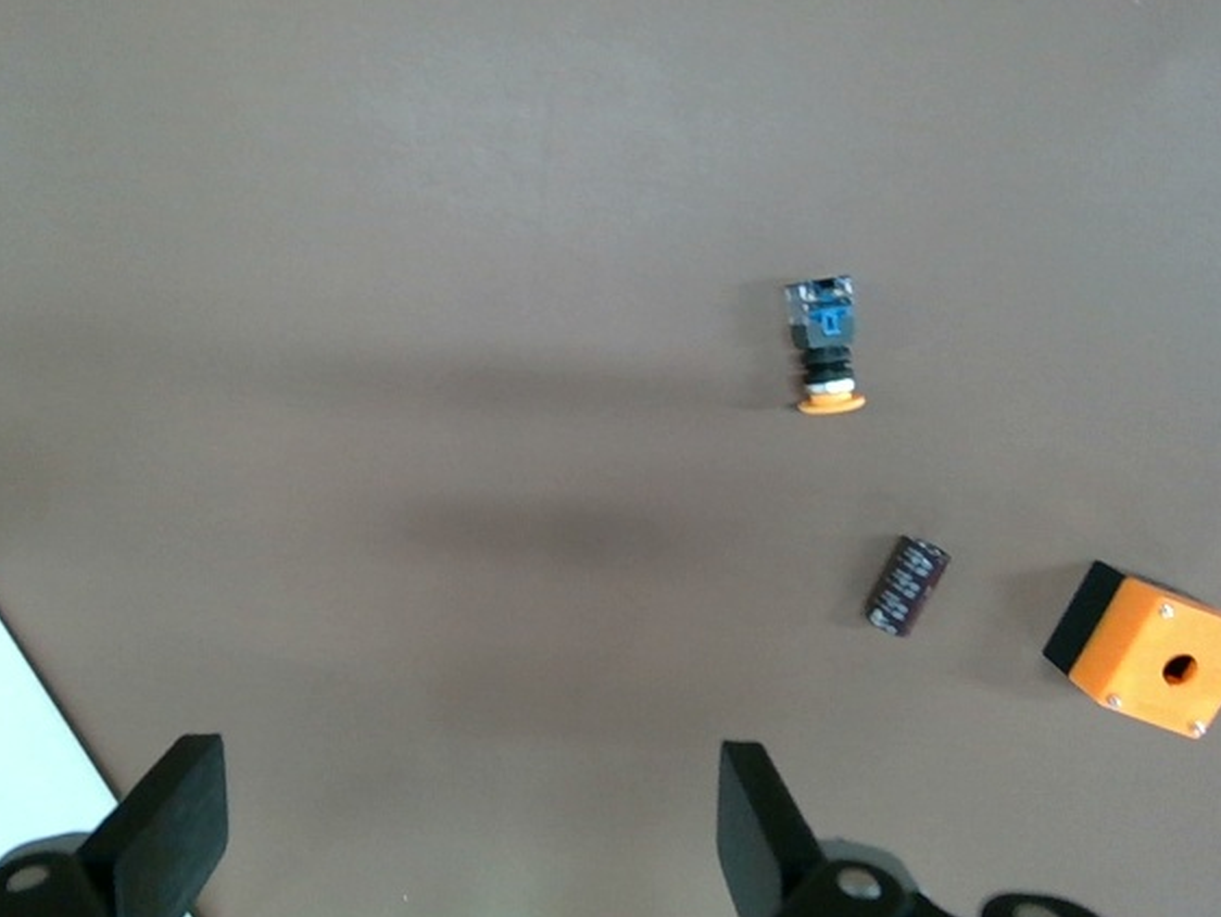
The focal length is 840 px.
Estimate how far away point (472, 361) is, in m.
0.537
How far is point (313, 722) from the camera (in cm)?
60.7
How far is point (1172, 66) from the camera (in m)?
0.483
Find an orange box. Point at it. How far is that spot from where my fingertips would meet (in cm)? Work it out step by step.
Where the fingertips would meet: pixel (480, 761), depth: about 16.4 cm
Orange box: pixel (1139, 655), depth: about 51.1 cm
Ahead = object depth - fingertip depth = 51.1 - 16.4 = 34.7 cm
Right of the fingertips: about 38.1 cm
Down from the fingertips: about 6.3 cm
Total distance = sqrt(ahead^2 + right^2 + down^2) = sqrt(34.7^2 + 38.1^2 + 6.3^2) = 51.9 cm
